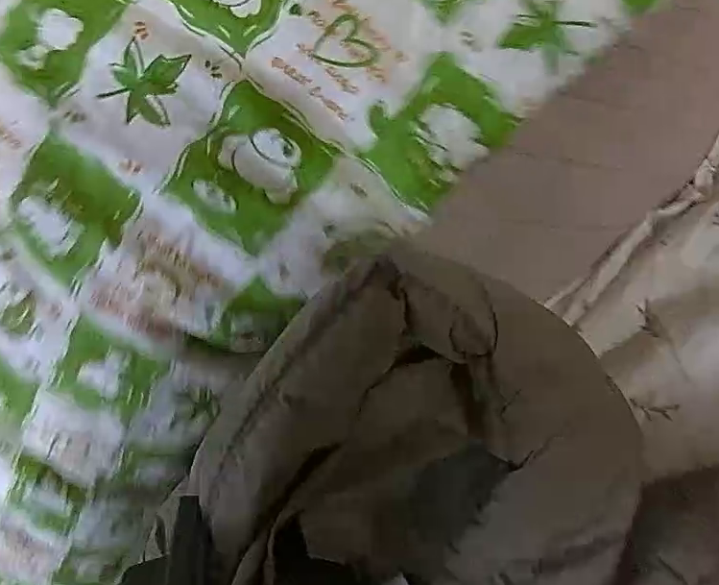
the spot at pixel (x=566, y=231) depth estimate = 318 millimetres
depth to the spot at pixel (x=328, y=400) = 106 millimetres
depth offset the spot at pixel (x=686, y=506) relative to the spot at pixel (x=109, y=84) = 67 millimetres
the spot at pixel (x=459, y=115) depth (from camera) = 169 millimetres
the spot at pixel (x=686, y=506)–the spot at pixel (x=328, y=400) distance = 210 millimetres
